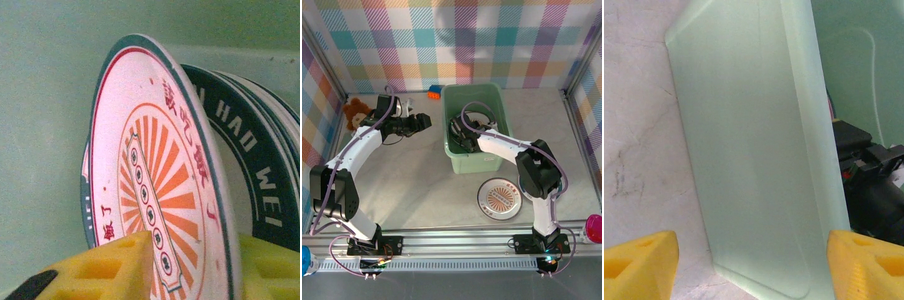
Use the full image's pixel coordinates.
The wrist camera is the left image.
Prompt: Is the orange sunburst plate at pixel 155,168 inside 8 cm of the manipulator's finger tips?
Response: yep

